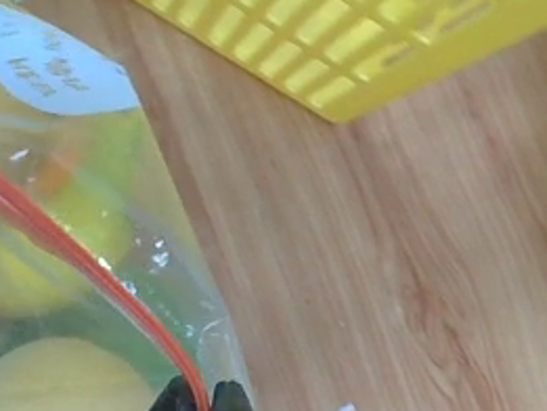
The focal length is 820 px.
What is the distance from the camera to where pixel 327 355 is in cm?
39.5

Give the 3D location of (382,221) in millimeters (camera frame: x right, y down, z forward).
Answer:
(56, 9, 424)

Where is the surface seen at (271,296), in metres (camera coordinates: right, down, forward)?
(-0.001, 0.044, 0.393)

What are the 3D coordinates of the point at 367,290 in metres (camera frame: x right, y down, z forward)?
(0.047, 0.043, 0.411)

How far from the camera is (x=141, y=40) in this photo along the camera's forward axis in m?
0.404

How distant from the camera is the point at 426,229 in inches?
16.99

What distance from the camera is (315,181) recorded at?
0.416 metres

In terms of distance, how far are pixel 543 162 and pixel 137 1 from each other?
23.9 centimetres

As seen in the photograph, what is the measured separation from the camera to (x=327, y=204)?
1.363 feet

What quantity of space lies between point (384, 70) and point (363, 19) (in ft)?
0.099

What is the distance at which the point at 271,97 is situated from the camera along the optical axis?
1.377 ft

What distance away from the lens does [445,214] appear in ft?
1.434

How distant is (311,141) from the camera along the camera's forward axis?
0.421 meters

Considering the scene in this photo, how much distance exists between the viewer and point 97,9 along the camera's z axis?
15.75 inches
